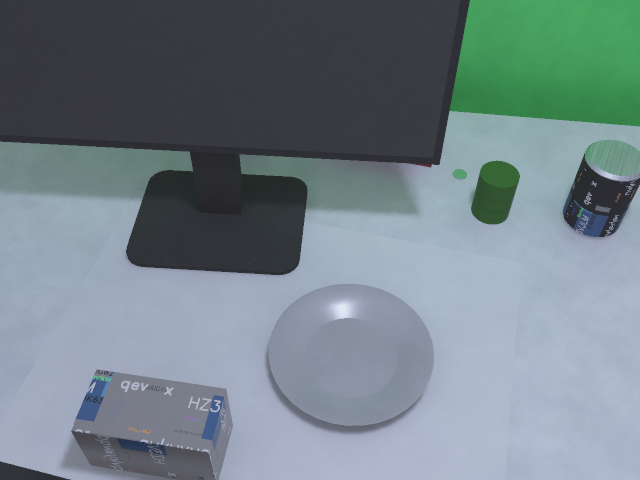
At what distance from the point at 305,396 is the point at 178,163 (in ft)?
1.382

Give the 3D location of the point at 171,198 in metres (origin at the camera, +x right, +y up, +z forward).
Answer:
(-0.200, 0.056, 0.944)

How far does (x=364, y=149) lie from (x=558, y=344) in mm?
317

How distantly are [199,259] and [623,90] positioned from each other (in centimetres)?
71.6

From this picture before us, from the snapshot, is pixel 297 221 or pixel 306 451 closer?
pixel 306 451

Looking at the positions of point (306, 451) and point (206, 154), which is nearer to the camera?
point (306, 451)

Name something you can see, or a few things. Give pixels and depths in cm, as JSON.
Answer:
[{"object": "can", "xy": [603, 188], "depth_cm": 85.2}, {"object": "plate", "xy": [351, 354], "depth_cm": 79.3}]

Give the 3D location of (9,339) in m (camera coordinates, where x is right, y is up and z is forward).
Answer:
(-0.357, -0.114, 0.808)

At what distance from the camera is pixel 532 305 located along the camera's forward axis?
84.5cm

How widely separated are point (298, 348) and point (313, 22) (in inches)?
13.87

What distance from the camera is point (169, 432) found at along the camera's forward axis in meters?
0.649

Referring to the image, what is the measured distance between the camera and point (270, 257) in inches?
34.57

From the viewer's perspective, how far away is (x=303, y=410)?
0.731m

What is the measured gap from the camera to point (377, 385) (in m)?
0.767

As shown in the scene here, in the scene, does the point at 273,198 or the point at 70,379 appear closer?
the point at 70,379

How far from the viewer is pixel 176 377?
77.6cm

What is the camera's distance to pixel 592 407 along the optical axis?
0.757 metres

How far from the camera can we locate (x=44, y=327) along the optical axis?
2.686 feet
